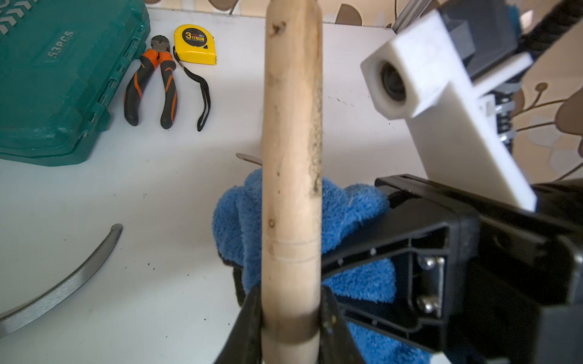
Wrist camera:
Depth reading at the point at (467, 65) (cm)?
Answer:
8.6 centimetres
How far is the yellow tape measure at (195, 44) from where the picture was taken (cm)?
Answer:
30.7 centimetres
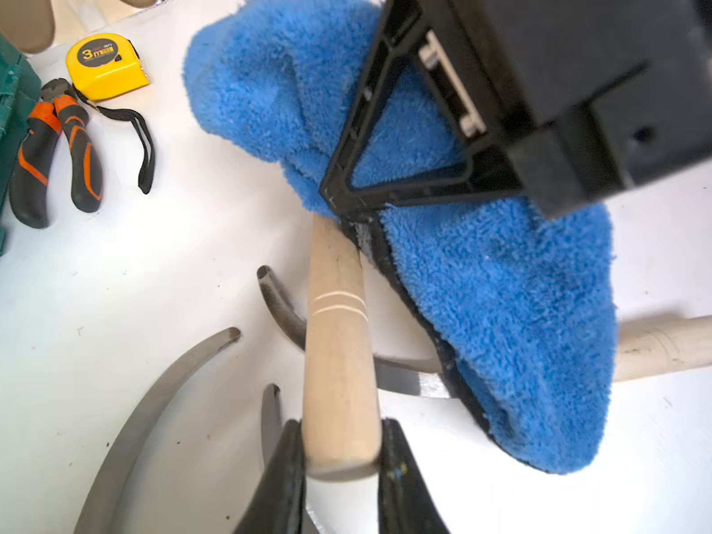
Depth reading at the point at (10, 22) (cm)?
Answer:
29.0 centimetres
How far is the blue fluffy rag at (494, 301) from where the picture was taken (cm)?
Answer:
11.4 centimetres
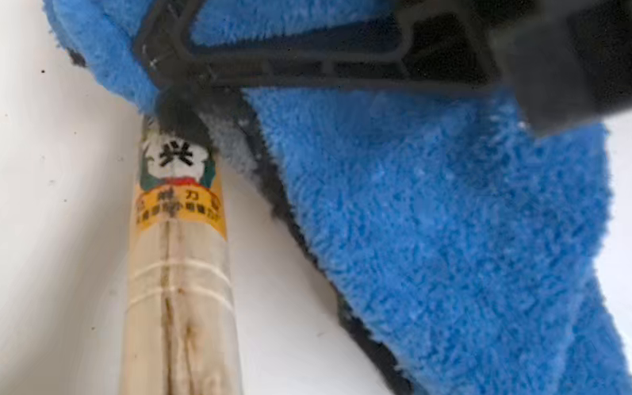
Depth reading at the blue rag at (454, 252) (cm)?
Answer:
13.2 centimetres
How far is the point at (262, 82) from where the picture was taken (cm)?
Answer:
11.7 centimetres
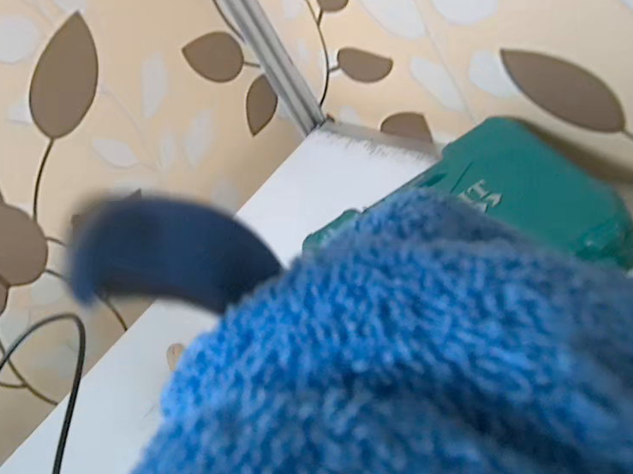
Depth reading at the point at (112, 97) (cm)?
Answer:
74.0 centimetres
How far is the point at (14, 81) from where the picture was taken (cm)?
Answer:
66.0 centimetres
